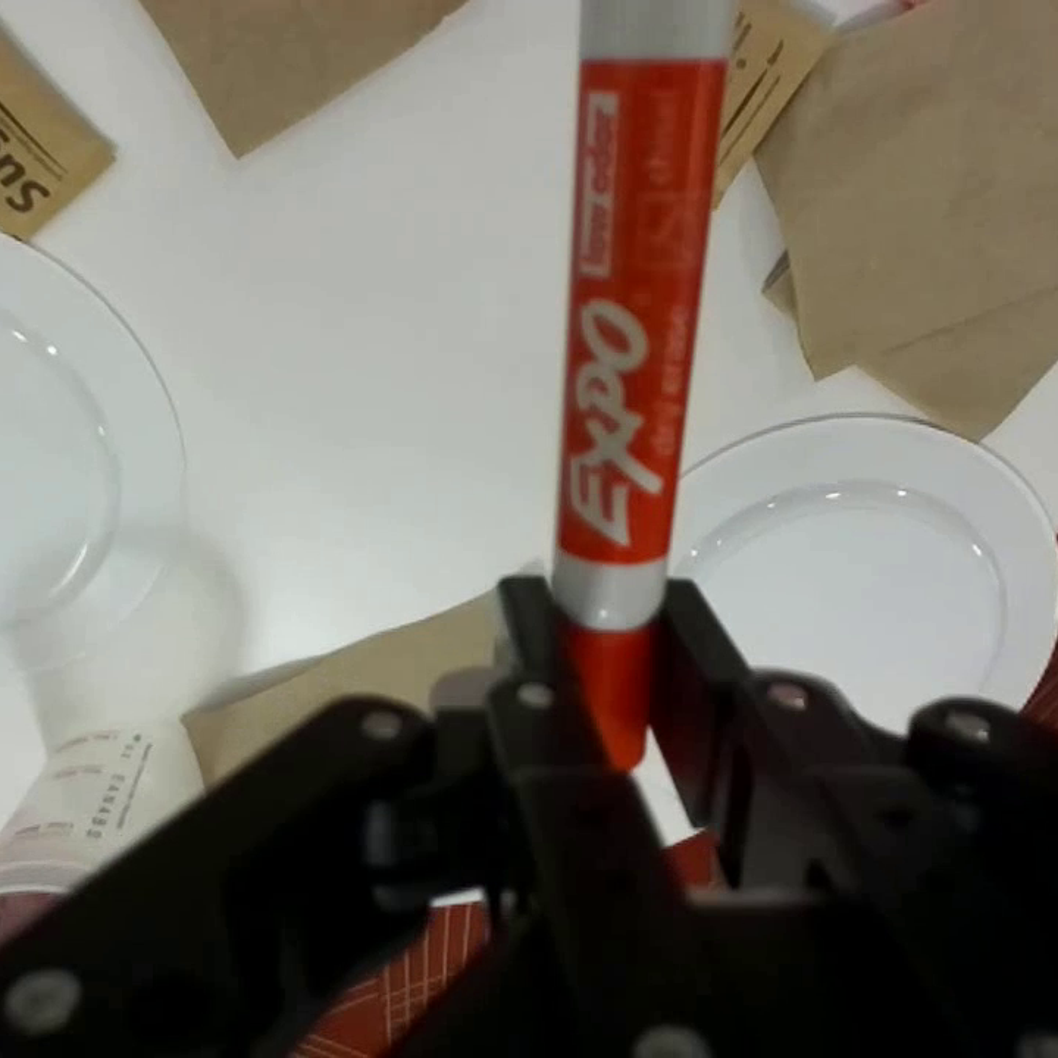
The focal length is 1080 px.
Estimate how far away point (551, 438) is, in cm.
39.6
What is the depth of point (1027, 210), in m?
0.351
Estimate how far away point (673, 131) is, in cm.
12.5
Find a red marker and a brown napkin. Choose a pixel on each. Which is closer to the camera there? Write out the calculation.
Red marker: pixel (661, 225), depth ≈ 13.0 cm
Brown napkin: pixel (1008, 141), depth ≈ 34.4 cm
Depths: 13.0 < 34.4
Answer: red marker
